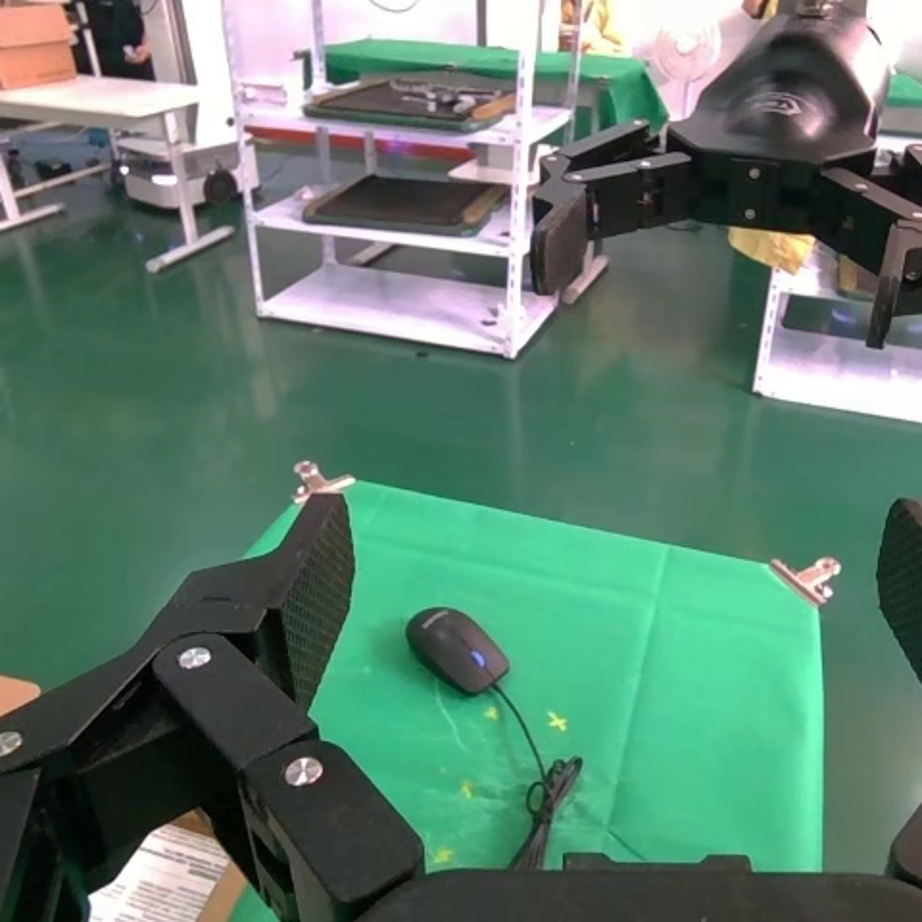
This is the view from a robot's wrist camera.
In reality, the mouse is 0.05 m wide.
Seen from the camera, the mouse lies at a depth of 0.73 m.
